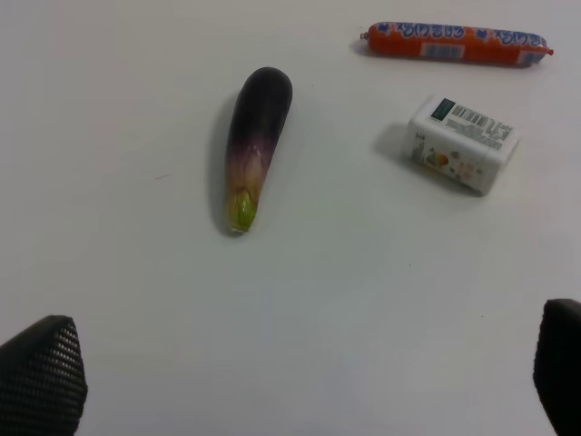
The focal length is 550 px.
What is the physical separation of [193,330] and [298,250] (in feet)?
0.31

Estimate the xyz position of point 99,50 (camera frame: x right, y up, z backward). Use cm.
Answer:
(-18.5, 16.1, -53.3)

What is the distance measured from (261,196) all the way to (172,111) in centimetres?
12.3

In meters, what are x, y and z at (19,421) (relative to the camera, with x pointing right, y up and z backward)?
(-0.047, -0.035, -0.095)

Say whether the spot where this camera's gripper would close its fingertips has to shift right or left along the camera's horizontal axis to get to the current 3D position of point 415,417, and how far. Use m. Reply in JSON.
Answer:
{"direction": "right", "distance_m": 0.073}

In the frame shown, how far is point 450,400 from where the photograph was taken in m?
0.35

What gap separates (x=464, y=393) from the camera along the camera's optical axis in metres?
0.36

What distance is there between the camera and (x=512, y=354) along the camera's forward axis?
37.2cm

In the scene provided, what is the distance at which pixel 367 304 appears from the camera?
15.37 inches

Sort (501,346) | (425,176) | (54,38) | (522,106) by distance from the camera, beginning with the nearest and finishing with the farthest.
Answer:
(501,346), (425,176), (522,106), (54,38)

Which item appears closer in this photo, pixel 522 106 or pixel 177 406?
pixel 177 406

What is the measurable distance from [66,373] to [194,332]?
0.27 m

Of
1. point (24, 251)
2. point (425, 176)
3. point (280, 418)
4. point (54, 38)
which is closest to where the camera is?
point (280, 418)

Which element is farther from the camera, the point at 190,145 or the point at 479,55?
the point at 479,55

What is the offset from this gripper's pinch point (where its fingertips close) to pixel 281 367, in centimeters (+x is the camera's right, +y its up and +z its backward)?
(-1.1, -7.0, -24.5)

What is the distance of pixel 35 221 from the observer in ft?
1.40

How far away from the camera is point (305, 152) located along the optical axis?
1.533ft

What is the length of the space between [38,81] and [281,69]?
0.22 m

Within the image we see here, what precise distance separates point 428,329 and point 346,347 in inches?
2.31

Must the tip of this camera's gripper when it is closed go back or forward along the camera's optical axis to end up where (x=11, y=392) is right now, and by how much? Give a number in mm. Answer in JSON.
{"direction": "back", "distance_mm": 27}

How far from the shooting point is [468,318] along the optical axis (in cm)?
38.5

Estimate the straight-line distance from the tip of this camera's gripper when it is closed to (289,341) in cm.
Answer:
26.1

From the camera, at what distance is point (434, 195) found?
443 mm

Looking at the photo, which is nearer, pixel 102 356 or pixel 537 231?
pixel 102 356

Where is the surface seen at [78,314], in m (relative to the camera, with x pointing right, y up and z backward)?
(-0.148, -0.066, -0.384)

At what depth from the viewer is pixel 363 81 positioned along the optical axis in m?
0.51

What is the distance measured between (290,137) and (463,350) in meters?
0.22
